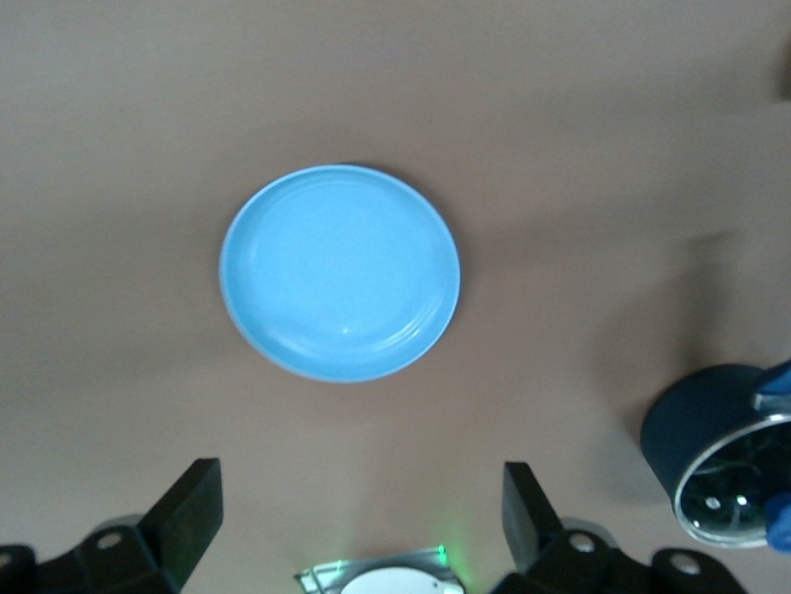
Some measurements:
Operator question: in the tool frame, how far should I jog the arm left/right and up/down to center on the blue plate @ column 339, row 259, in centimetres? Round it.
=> Move the gripper 4cm to the left and 6cm up.
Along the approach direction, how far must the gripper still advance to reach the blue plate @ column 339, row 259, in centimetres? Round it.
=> Something like 26cm.
